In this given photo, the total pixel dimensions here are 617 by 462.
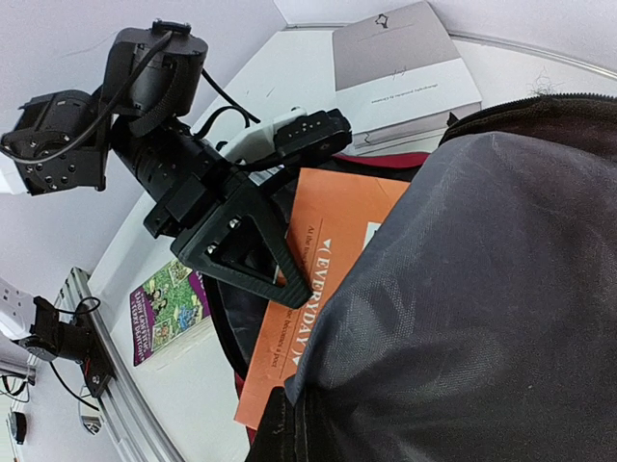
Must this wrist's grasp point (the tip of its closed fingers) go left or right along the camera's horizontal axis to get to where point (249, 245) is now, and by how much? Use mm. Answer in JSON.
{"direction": "left", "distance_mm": 36}

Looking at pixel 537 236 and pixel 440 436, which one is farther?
pixel 537 236

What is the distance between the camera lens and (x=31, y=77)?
1.291 ft

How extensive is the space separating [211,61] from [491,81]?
1.790 feet

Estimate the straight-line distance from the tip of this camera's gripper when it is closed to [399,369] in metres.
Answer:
0.04

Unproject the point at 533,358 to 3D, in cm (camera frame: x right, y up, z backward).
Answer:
(10.3, -5.7, -11.6)

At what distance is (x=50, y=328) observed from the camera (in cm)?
40.2

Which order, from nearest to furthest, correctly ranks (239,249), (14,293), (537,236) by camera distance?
(537,236), (239,249), (14,293)

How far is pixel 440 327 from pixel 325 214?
0.338ft

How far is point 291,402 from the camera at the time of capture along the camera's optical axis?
0.08 metres

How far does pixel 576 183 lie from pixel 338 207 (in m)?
0.14

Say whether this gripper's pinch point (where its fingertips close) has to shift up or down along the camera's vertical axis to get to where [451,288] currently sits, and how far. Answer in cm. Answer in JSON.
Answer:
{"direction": "up", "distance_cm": 2.6}

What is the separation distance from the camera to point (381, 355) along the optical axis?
11.6 cm

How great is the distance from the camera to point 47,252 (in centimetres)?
53.8

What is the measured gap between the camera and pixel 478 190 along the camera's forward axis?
0.15 meters

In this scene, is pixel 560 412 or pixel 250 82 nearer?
pixel 560 412

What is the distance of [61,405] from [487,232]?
739 mm

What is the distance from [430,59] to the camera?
14.52 inches

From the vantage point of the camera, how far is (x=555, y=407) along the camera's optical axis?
10.2cm

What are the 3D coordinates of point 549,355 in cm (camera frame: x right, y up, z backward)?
(11.2, -5.6, -11.4)

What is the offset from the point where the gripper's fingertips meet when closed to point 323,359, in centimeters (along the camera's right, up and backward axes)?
(0.5, 1.0, -0.7)

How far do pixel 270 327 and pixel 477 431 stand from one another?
0.14m

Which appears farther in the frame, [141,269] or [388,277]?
[141,269]

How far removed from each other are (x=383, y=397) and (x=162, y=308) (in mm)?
380

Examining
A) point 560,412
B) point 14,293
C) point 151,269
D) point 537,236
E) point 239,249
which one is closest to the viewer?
point 560,412

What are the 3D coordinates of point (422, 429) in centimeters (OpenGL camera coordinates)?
(4.9, -8.0, -11.3)

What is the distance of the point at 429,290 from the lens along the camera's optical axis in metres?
0.14
